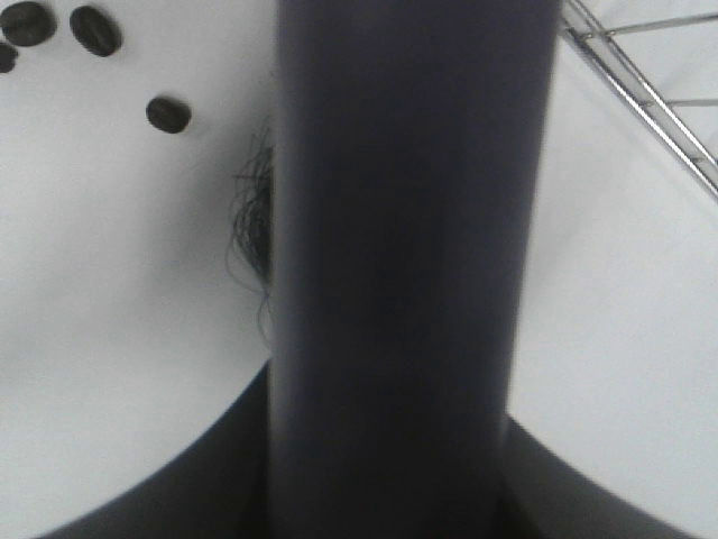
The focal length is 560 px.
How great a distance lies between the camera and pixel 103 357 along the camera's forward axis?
143 millimetres

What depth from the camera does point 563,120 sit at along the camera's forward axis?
0.604 ft

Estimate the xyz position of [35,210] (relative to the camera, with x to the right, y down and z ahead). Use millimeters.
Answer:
(-73, -9, 127)

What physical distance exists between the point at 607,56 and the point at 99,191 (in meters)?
0.160

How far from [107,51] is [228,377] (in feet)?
0.292

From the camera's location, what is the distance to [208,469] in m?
0.076

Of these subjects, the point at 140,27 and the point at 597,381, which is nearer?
the point at 140,27

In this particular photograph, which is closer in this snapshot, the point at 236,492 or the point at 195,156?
the point at 236,492

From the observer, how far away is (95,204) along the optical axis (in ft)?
0.434

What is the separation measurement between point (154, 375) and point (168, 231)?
1.56 inches

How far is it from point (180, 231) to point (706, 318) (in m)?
0.228

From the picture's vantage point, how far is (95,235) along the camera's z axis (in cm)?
13.4

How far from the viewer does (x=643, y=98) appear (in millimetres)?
197

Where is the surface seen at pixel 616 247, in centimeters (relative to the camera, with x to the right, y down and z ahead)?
(9.7, -0.1, 21.2)

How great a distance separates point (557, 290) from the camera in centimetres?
20.5

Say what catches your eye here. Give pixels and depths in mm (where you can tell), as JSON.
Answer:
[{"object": "beans", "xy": [169, 112], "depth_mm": 131}, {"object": "handle", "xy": [404, 271]}, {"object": "dark bristles", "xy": [252, 240], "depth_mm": 151}]

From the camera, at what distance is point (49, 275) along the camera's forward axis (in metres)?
0.132

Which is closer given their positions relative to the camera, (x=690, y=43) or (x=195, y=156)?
(x=195, y=156)
